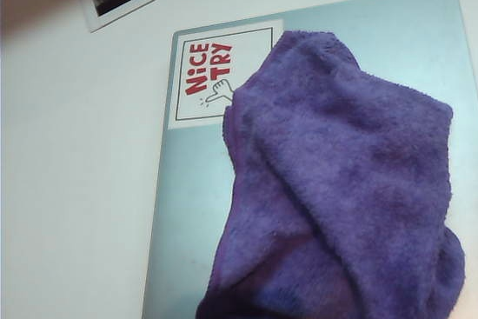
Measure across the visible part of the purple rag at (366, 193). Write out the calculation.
Physical size ≈ 12.3 cm
Edge pixels: (233, 191), (449, 195)
Size in pixels = √((449 - 233)² + (195 - 191)²) = 216 px
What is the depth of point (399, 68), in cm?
28.6
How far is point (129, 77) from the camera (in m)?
0.37
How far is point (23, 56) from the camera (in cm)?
41.2
